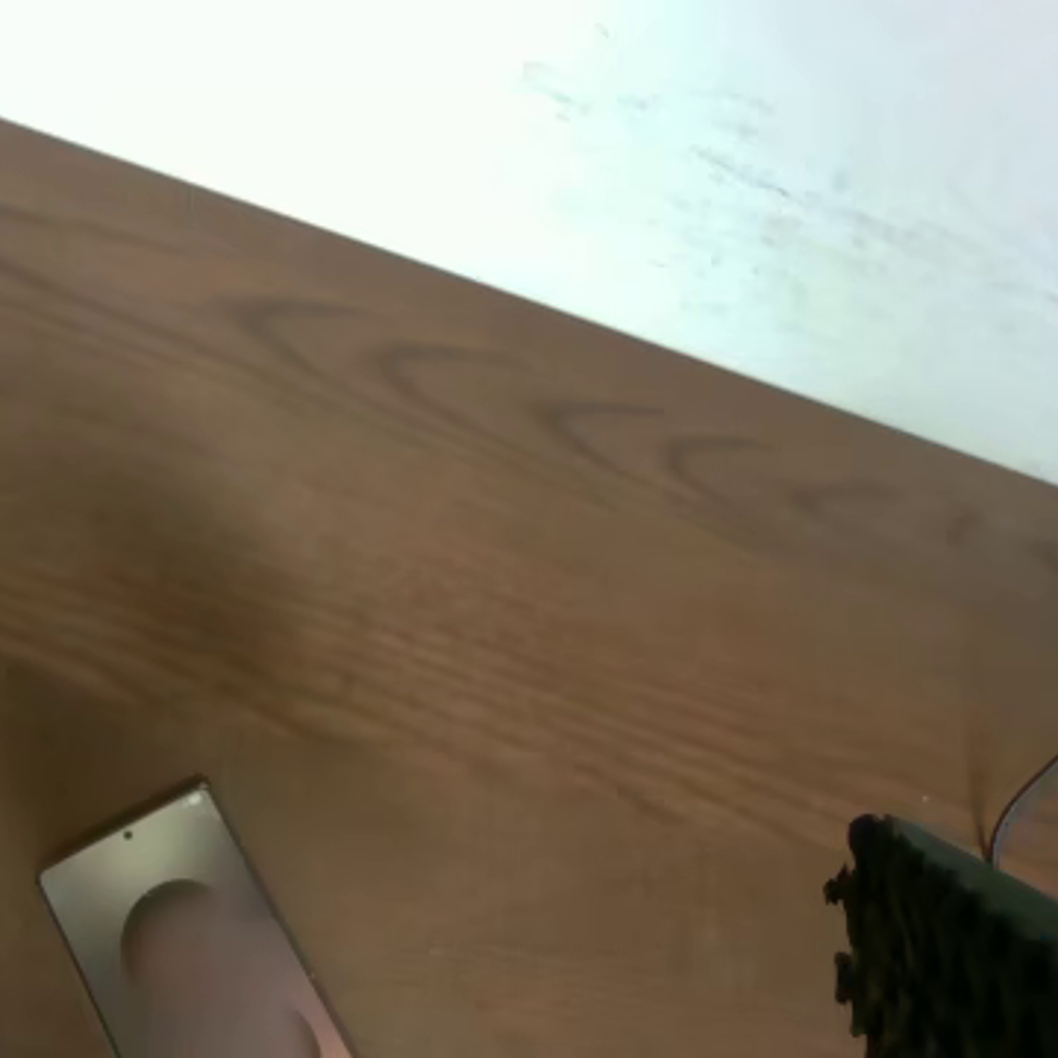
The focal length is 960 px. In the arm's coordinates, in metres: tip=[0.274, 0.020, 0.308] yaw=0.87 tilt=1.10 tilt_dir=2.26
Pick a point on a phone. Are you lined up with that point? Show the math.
Phone: at (195, 974)
Going straight down, the gripper lands: below the image
Offset right in the image: about 0.034 m
Offset up in the image: about 0.045 m
Image right, in the arm's axes = (cos(yaw), sin(yaw)) = (cos(0.87), sin(0.87)) = (0.645, 0.764)
Image up, in the arm's axes = (-sin(yaw), cos(yaw)) = (-0.764, 0.645)
Move = offset right * image right + offset up * image up = 0.034 * (0.645, 0.764) + 0.045 * (-0.764, 0.645) = (-0.012, 0.055) m
New position = tip + move = (0.274, 0.020) + (-0.012, 0.055) = (0.262, 0.075) m
Distance to move = sqrt((-0.012)^2 + 0.055^2) = 0.056 m
Lined up (within 0.02 m)? 0.056 >= 0.02, so no
